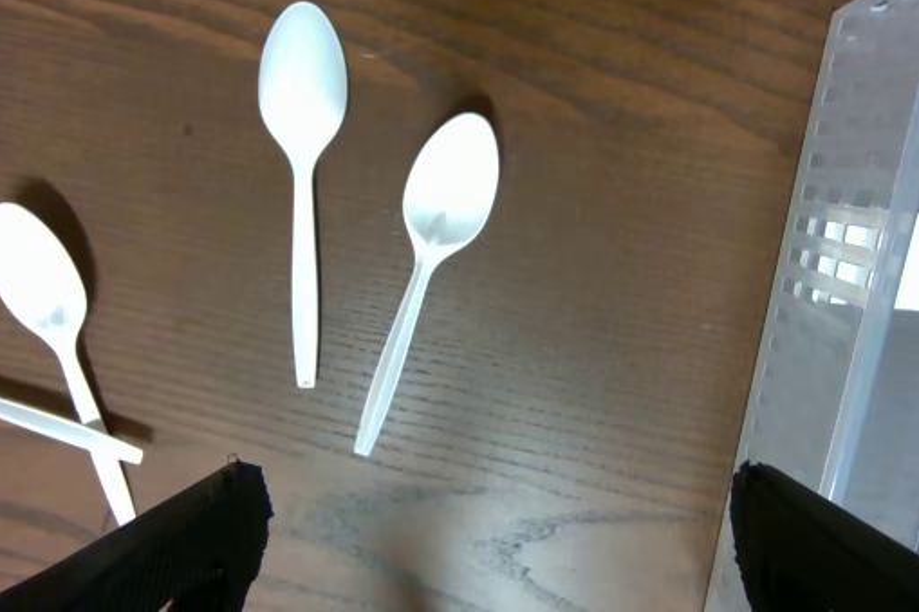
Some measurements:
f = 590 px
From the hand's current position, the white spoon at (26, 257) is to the left.
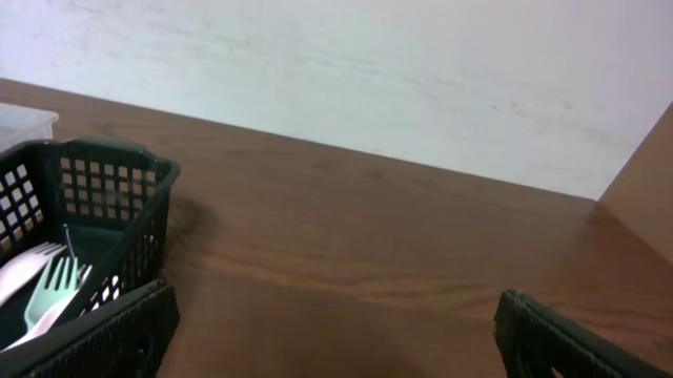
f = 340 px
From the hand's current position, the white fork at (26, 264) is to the left.
